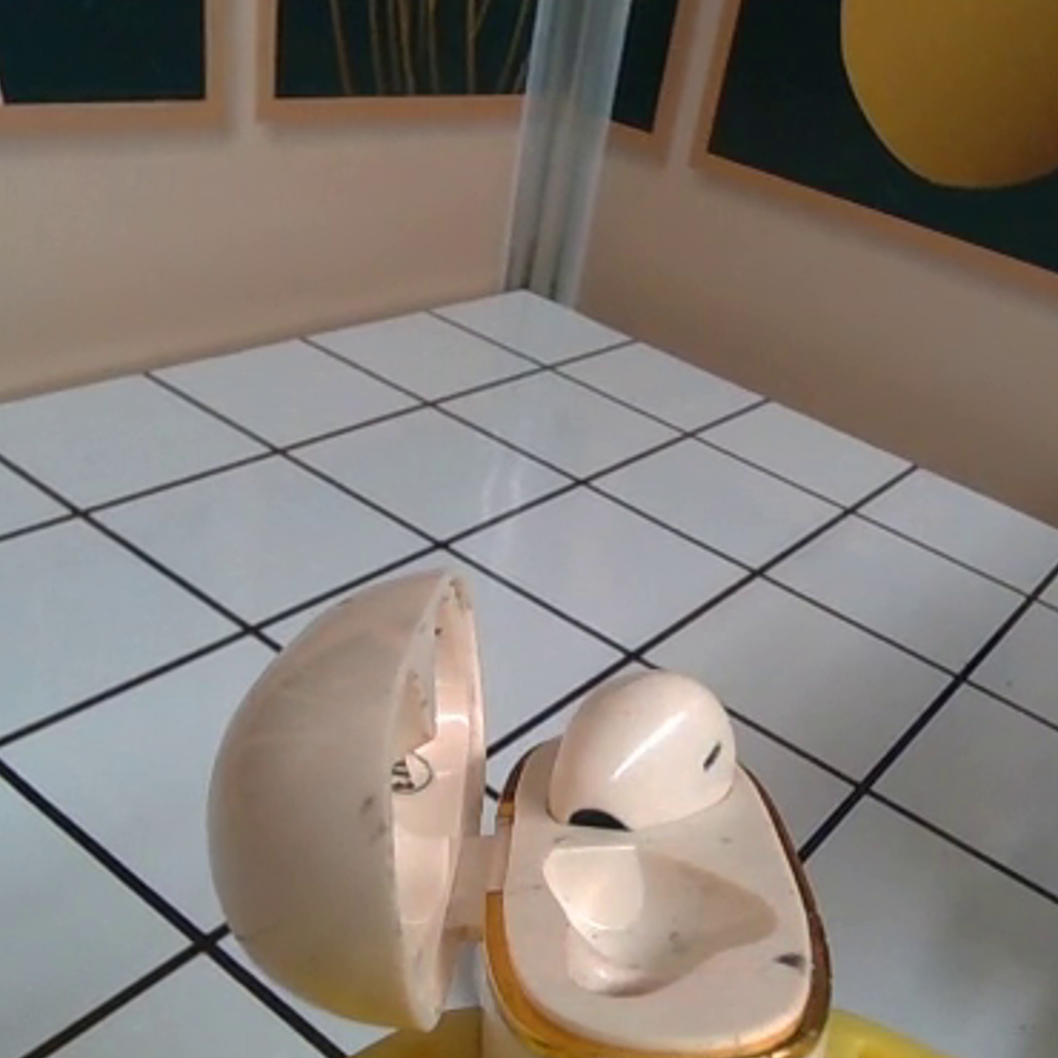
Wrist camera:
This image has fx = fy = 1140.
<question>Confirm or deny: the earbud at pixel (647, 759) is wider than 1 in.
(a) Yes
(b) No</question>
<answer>b</answer>
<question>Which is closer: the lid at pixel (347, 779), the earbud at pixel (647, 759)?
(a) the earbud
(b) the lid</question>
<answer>b</answer>
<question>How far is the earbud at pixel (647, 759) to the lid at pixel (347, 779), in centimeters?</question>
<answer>2.8 cm</answer>
